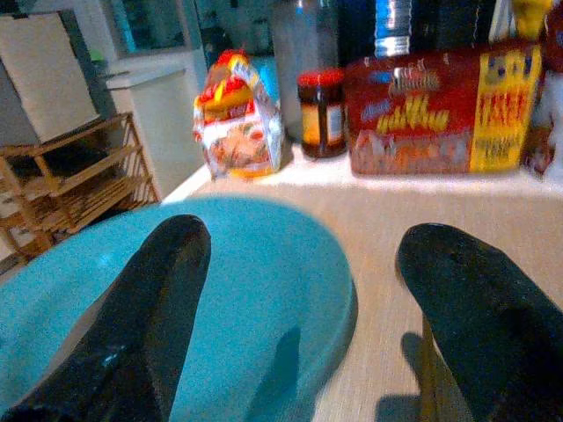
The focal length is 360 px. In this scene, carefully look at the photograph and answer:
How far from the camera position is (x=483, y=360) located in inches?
2.78

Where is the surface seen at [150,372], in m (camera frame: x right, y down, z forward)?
(-0.022, 0.029, 0.062)

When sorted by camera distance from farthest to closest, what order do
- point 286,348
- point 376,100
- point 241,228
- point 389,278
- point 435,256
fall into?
point 376,100
point 241,228
point 389,278
point 286,348
point 435,256

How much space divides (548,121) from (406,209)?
6.11 inches

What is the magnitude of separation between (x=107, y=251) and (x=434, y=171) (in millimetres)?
320

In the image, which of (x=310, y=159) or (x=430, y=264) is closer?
(x=430, y=264)

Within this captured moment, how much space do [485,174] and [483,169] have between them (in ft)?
0.034

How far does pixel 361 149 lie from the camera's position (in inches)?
15.30

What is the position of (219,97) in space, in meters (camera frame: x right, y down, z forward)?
(-0.070, -0.123, 0.406)

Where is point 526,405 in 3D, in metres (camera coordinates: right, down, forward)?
(0.041, 0.034, 0.060)

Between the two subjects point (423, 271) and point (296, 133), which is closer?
point (423, 271)

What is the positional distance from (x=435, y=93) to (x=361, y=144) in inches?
3.42

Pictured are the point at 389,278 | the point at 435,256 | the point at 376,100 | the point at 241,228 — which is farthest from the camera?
the point at 376,100

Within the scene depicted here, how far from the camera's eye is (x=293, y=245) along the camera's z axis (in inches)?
10.03

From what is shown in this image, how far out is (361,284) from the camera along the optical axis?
0.772 feet

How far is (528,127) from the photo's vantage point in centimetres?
34.3

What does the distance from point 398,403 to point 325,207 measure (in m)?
0.200

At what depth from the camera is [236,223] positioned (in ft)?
0.979

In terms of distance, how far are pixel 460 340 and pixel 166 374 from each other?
0.204ft

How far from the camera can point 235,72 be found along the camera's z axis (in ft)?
1.335

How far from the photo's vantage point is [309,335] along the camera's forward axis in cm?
18.5

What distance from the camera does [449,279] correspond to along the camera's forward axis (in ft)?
0.265

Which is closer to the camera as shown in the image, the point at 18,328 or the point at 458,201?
the point at 18,328
